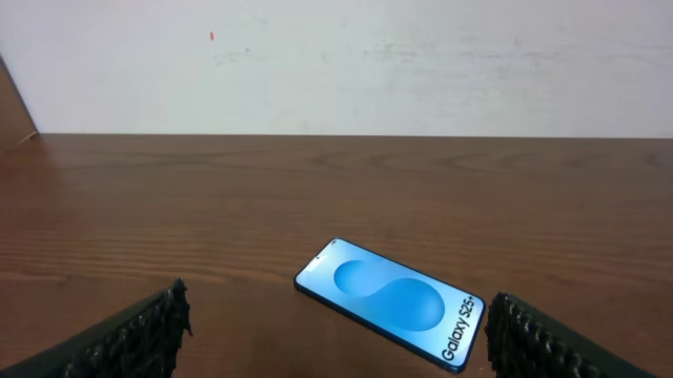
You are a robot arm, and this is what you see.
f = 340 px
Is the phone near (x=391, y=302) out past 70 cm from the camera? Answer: no
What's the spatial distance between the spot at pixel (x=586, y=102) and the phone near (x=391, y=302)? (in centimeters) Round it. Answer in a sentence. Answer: A string stretched from the spot at pixel (x=586, y=102) to the phone near (x=391, y=302) would measure 54 cm.
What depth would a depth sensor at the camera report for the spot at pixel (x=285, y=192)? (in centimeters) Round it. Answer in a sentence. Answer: The image puts the spot at pixel (x=285, y=192) at a depth of 45 cm.
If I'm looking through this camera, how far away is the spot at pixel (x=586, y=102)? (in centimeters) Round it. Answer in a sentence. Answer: The camera sees the spot at pixel (x=586, y=102) at a depth of 59 cm.
